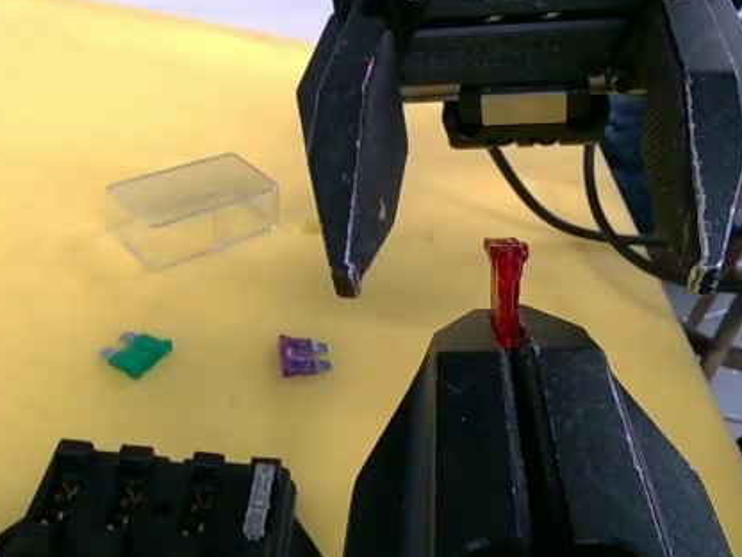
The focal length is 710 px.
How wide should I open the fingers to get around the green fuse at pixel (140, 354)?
1.7 centimetres.
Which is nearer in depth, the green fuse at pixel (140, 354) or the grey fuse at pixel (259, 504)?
The grey fuse.
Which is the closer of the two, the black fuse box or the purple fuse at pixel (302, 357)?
The black fuse box.
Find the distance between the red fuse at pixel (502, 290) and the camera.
9.0 centimetres.
